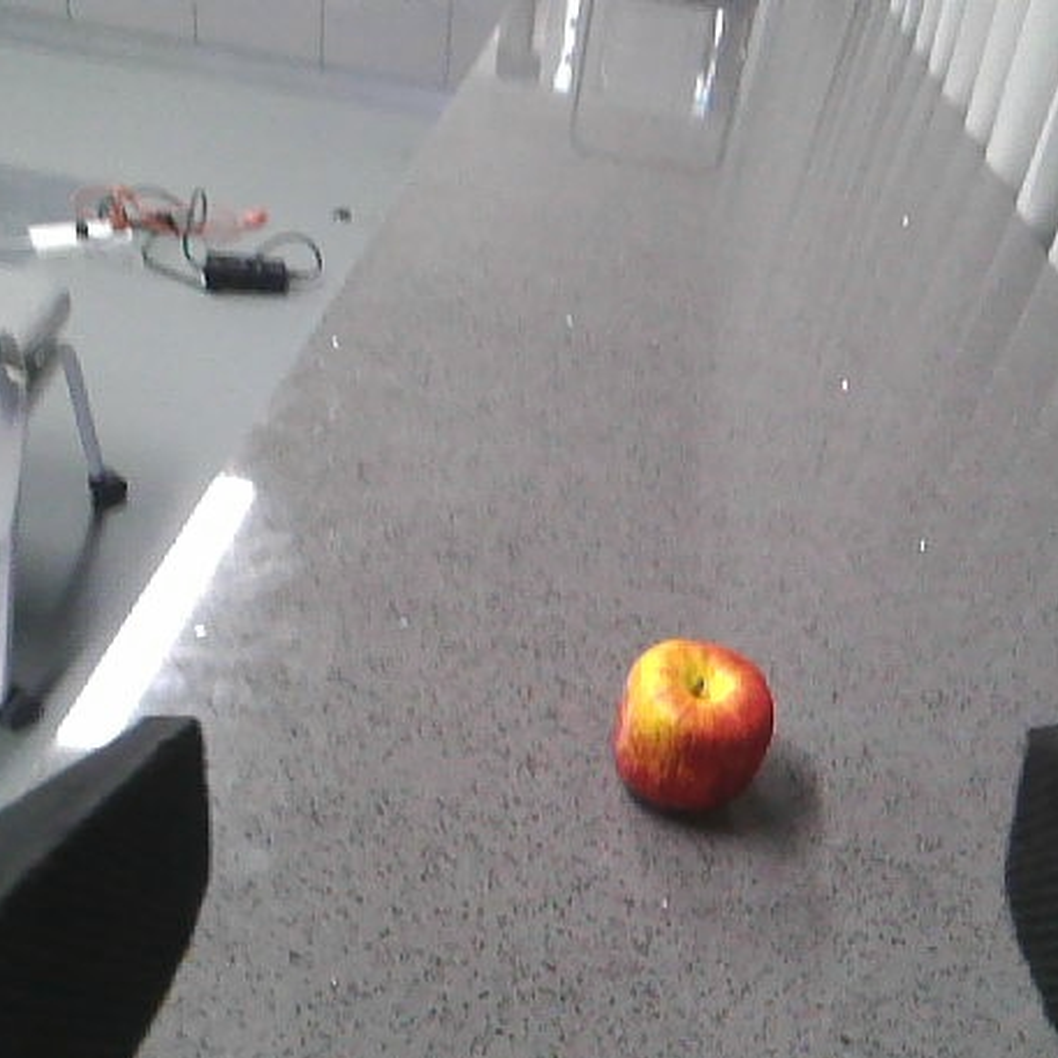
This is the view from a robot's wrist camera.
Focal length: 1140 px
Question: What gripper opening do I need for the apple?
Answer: 68 mm.

